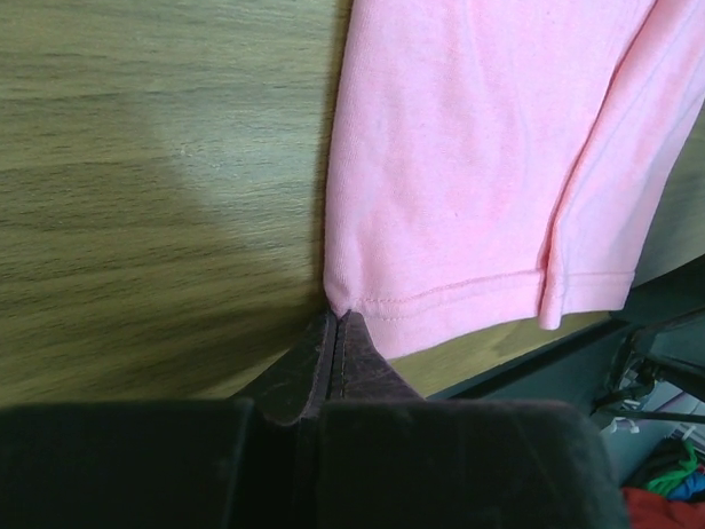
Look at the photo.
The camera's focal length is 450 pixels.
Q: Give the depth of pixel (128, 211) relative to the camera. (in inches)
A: approximately 4.0 inches
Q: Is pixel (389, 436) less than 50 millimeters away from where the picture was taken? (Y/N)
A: Y
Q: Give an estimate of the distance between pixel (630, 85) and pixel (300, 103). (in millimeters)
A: approximately 159 millimeters
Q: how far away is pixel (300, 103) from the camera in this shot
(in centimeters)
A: approximately 11.3 centimeters
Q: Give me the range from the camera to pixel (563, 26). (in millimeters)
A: approximately 156 millimeters
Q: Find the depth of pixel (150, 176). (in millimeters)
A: approximately 101 millimeters
